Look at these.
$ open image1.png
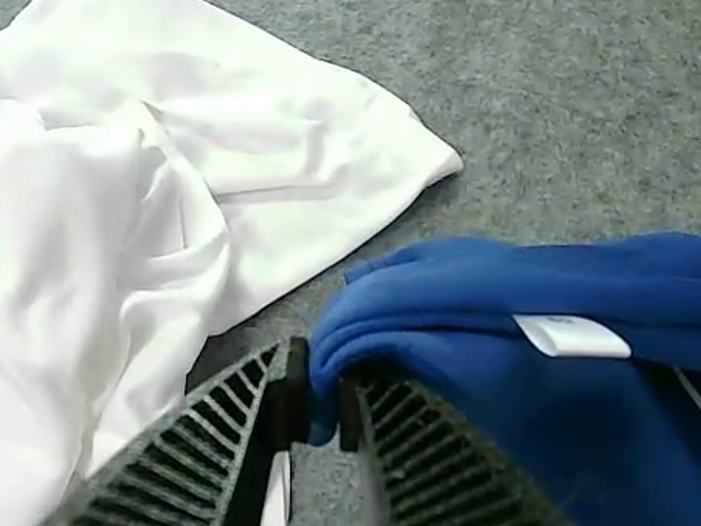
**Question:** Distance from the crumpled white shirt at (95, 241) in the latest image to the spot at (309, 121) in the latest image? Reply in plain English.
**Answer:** About 10.6 cm apart.

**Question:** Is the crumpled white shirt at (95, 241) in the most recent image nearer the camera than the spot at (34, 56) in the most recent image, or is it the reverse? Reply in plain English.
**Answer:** The crumpled white shirt at (95, 241) in the most recent image is in front.

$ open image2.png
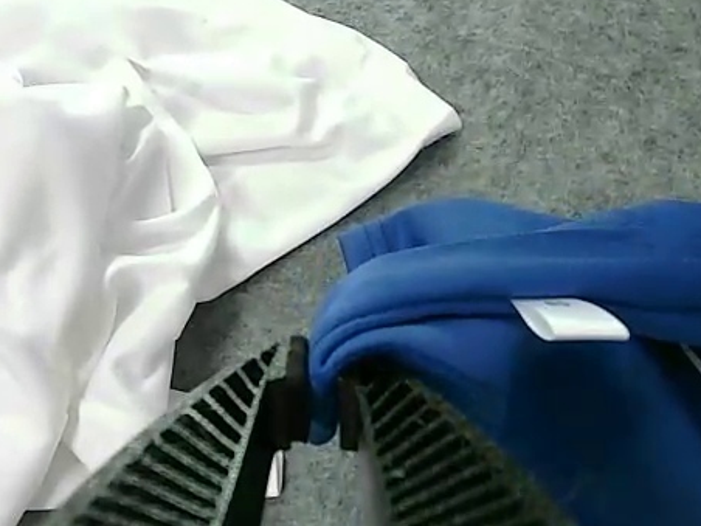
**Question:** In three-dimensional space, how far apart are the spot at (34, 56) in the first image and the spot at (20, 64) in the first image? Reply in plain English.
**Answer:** 0.7 cm

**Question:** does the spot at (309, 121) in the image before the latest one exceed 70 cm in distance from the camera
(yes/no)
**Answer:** no

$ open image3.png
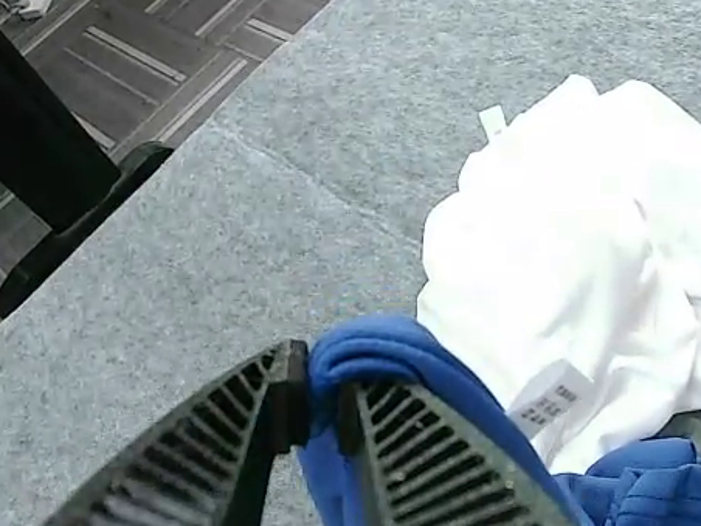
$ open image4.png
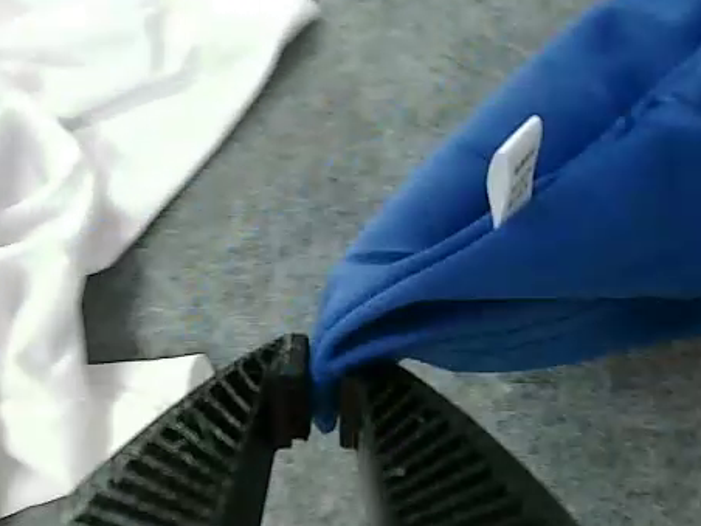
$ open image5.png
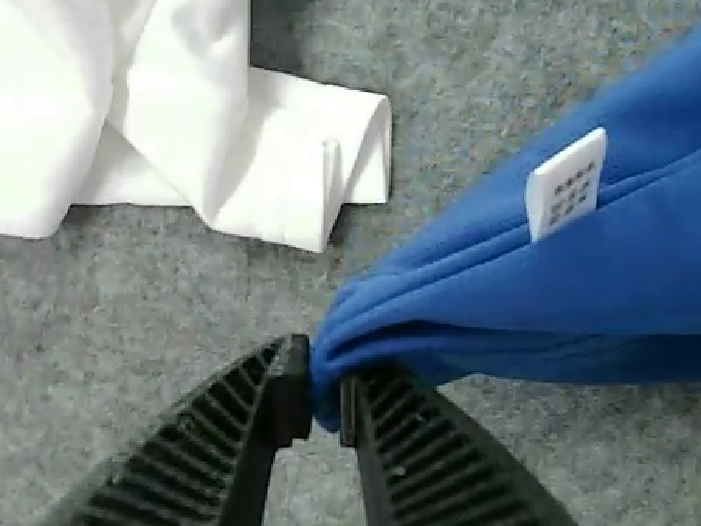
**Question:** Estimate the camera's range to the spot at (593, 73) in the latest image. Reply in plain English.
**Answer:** I'd say 18.2 cm.

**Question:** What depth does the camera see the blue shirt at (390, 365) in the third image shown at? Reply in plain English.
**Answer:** That's 12.4 cm.

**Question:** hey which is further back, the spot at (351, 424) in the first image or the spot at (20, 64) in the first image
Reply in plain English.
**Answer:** It would be the spot at (20, 64) in the first image.

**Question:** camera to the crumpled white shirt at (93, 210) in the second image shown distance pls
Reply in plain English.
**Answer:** Around 23.0 cm.

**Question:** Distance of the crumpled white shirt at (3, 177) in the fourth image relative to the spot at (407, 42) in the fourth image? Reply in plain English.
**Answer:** ~14.7 cm

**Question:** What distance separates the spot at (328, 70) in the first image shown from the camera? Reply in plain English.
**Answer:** About 30.9 cm from the camera.

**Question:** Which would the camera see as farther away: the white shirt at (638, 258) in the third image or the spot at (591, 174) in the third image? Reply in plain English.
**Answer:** The spot at (591, 174) in the third image is further.

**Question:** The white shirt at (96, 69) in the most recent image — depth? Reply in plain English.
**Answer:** That's 16.9 cm.

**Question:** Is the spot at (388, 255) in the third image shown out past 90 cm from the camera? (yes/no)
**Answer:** no

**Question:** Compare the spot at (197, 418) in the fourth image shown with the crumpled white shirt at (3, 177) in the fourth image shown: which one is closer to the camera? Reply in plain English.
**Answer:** Pretty sure it's the spot at (197, 418) in the fourth image shown.

